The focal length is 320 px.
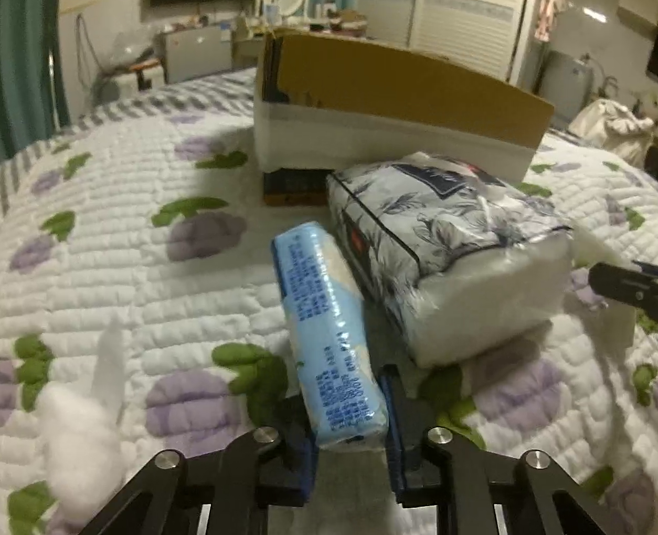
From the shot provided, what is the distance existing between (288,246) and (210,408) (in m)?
0.08

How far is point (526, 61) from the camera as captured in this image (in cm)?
160.9

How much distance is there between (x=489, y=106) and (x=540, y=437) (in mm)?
198

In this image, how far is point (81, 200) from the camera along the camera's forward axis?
0.20m

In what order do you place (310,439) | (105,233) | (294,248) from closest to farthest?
1. (310,439)
2. (294,248)
3. (105,233)

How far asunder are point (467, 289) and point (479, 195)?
46 millimetres

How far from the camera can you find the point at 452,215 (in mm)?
112

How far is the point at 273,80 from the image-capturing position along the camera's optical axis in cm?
15.2

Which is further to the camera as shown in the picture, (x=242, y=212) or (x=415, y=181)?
(x=242, y=212)

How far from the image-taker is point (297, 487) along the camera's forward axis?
0.204ft

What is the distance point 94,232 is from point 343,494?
0.21 meters

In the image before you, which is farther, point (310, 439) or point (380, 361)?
point (380, 361)

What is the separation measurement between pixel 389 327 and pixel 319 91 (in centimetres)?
12.9

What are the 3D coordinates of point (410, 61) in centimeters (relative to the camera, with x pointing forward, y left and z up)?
(15.3, -4.4, 11.8)

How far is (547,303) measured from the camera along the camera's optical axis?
0.11 meters

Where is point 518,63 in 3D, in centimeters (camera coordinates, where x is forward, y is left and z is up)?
(155.5, -121.3, 139.1)

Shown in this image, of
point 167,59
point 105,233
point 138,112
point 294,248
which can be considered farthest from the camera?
point 167,59

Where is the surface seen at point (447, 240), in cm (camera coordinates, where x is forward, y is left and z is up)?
(10.4, -4.0, 0.9)

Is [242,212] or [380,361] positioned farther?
[242,212]

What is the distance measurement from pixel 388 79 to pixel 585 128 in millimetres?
1660

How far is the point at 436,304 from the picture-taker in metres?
0.10

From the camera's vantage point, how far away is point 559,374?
4.60 inches

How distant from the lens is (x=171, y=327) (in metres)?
0.14
